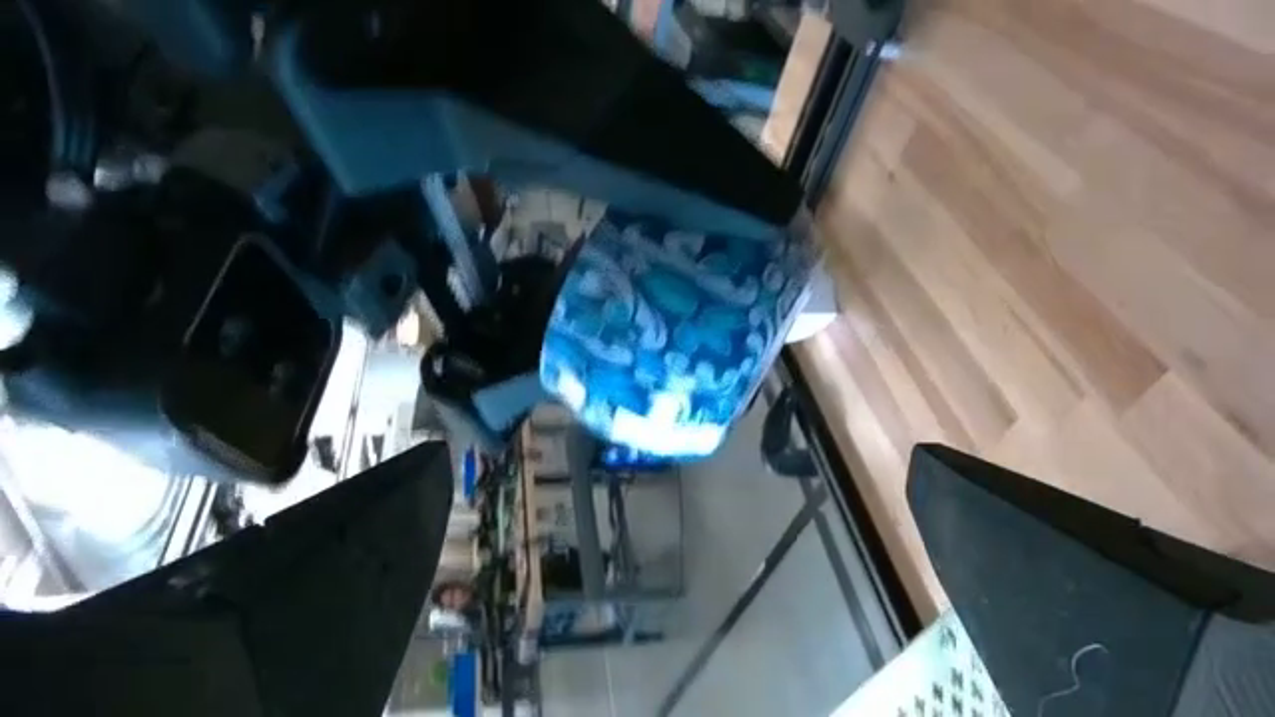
* **the blue-patterned bowl at (680, 299) depth (inches):** 4.4
* **width (the blue-patterned bowl at (680, 299)) (inches):** 1.6
